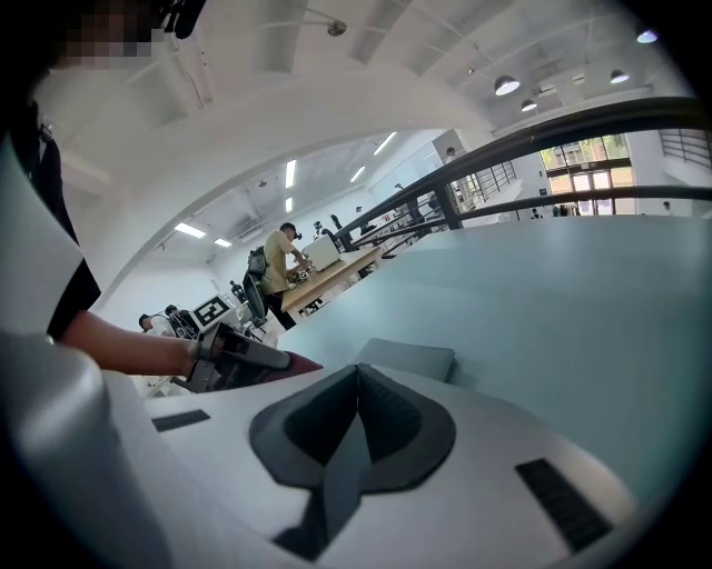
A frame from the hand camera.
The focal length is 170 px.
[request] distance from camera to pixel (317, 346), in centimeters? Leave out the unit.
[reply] 38.7
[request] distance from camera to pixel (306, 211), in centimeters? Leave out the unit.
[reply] 538.3
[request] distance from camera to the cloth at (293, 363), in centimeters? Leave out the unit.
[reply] 21.2
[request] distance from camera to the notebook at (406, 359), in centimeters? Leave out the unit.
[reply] 21.0
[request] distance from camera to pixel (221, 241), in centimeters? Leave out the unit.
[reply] 467.2
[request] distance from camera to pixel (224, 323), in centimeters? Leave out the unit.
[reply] 20.8
